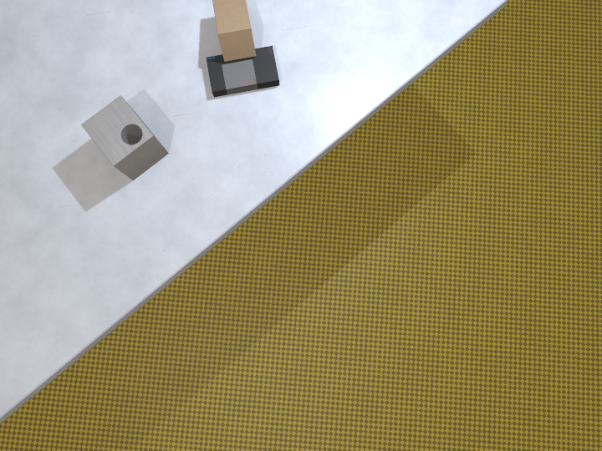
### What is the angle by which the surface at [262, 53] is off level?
About 0°

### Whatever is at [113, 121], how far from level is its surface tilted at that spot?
About 0°

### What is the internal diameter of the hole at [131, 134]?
About 1.1 inches

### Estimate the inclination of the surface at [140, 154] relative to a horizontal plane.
About 90°

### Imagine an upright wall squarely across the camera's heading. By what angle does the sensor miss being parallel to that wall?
About 81°

